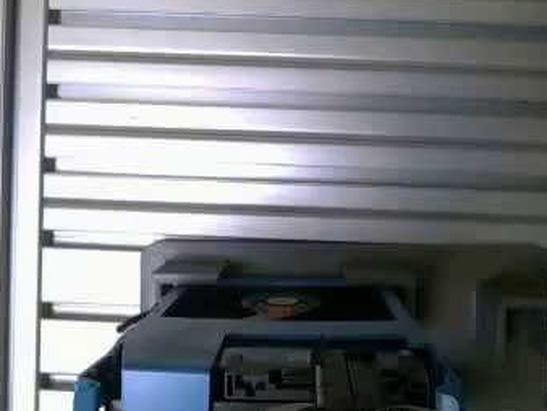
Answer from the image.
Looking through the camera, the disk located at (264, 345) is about 218 mm away.
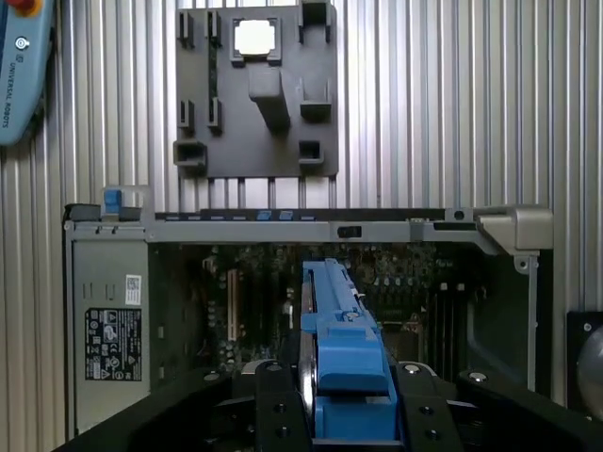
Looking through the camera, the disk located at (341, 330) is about 120 mm away.
